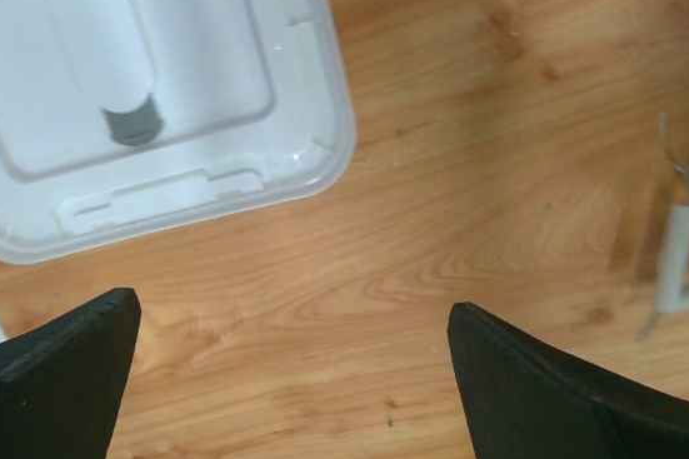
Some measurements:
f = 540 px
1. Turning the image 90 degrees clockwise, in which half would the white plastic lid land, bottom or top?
Top.
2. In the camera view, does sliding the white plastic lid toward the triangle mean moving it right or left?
Right.
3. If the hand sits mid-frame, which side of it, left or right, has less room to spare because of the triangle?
Right.
